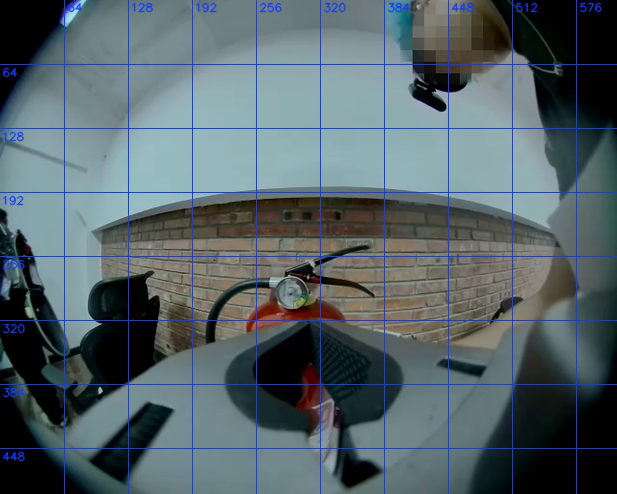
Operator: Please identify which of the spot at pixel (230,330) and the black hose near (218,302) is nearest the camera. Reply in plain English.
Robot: Between the spot at pixel (230,330) and the black hose near (218,302), the one more in the foreground is the black hose near (218,302).
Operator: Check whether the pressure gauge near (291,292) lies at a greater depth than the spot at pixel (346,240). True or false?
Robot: False
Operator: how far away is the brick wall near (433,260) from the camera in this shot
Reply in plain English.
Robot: In this image, the depth of the brick wall near (433,260) is roughly 0.509 m.
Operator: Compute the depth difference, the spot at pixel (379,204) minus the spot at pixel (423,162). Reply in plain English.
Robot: In this image, the spot at pixel (379,204) is behind the spot at pixel (423,162) by roughly 0.157 m.
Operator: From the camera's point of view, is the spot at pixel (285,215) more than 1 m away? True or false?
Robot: False
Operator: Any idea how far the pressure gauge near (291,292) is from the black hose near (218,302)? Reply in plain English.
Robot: Between the pressure gauge near (291,292) and the black hose near (218,302), the distance is 0.109 m.
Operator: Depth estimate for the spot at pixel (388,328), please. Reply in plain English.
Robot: The spot at pixel (388,328) has a depth from the camera of 0.513 m.
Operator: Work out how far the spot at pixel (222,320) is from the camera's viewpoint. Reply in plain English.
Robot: The estimated depth of the spot at pixel (222,320) from the camera is 0.573 m.
